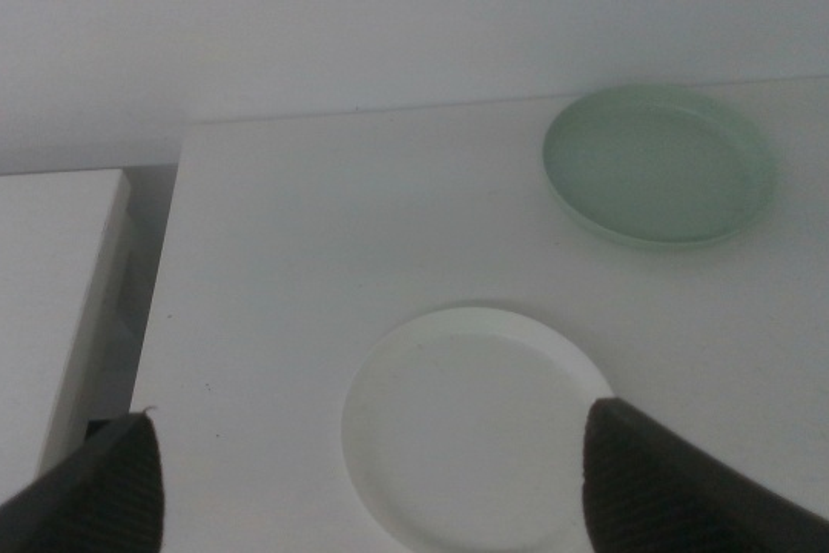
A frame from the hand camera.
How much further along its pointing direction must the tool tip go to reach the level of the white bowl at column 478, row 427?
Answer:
roughly 310 millimeters
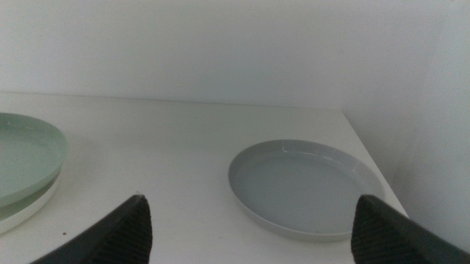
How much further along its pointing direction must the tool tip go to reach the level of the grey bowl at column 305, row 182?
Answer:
roughly 271 millimeters
